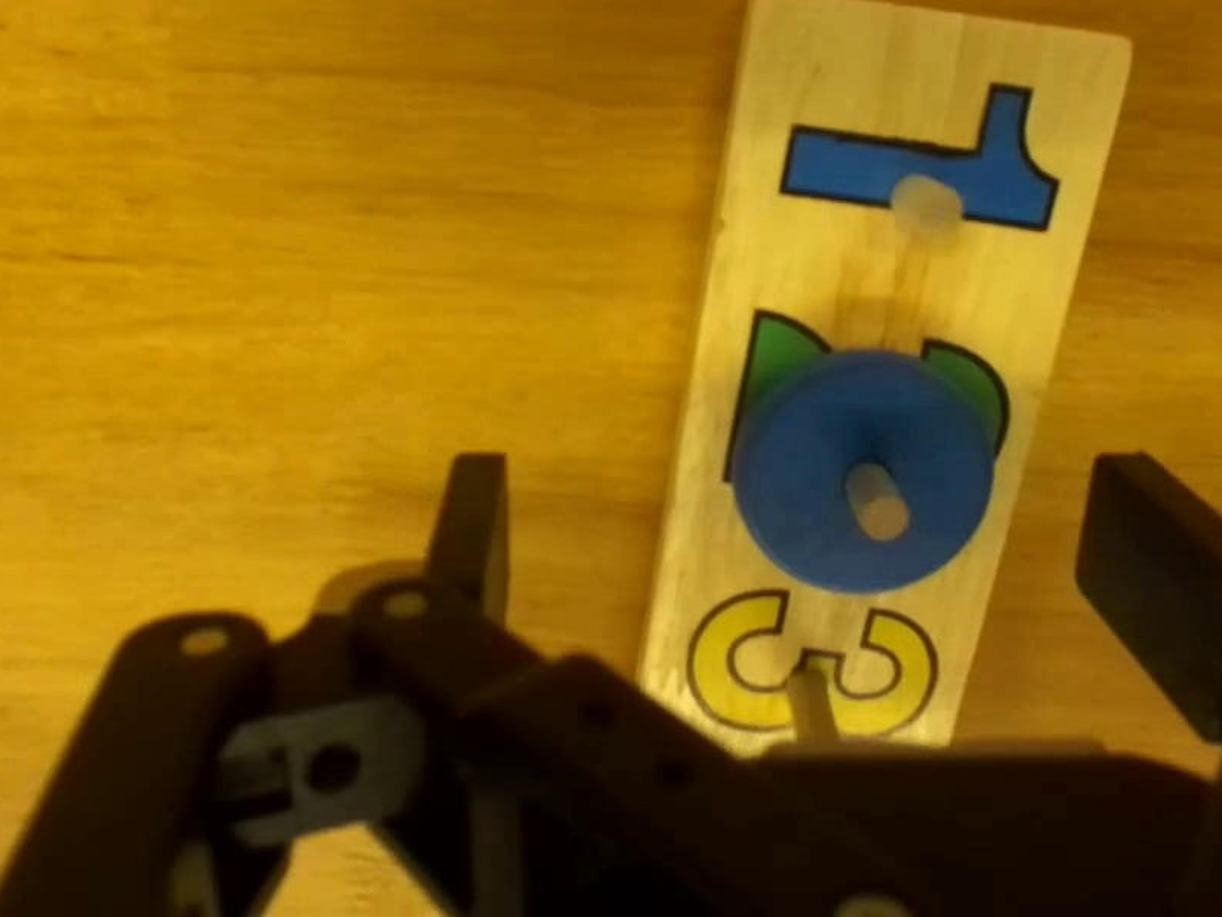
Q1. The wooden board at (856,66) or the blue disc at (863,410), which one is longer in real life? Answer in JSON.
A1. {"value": "wooden board"}

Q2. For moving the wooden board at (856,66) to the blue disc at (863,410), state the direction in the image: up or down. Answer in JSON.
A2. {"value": "down"}

